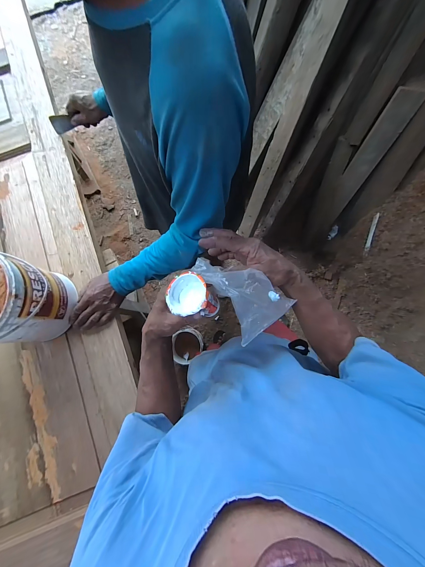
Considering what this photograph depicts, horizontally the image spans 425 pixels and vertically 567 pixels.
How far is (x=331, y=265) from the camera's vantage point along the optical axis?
145.2 centimetres

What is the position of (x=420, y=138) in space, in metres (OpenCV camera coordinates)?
(0.821, -0.572, 0.912)

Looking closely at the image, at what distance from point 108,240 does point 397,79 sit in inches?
63.62

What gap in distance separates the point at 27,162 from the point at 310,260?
1.475 meters

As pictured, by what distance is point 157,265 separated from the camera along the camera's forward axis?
1.723 feet

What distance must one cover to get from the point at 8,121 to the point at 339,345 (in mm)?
1125

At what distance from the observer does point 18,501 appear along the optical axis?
0.518 m

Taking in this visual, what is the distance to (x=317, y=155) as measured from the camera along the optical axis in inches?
43.85

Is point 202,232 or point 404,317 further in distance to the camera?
point 404,317

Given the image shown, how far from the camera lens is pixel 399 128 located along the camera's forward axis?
924 millimetres

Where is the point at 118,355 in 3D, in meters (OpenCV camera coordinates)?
(-0.233, 0.178, 0.571)

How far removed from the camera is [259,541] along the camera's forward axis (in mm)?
171

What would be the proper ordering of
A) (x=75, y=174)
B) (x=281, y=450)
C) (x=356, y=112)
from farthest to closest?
(x=356, y=112), (x=75, y=174), (x=281, y=450)

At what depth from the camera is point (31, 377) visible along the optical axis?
571 mm

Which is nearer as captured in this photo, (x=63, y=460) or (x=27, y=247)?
(x=63, y=460)

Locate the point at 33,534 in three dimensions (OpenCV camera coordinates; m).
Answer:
(-0.393, 0.549, 0.507)

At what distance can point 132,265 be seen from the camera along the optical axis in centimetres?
54.5

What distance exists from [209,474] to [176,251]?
378 millimetres

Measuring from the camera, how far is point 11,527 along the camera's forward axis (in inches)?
20.08

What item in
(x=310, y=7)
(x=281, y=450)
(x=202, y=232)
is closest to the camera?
(x=281, y=450)

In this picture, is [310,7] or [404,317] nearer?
[310,7]

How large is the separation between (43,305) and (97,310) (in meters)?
0.111

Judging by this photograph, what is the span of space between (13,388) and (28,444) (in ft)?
0.445
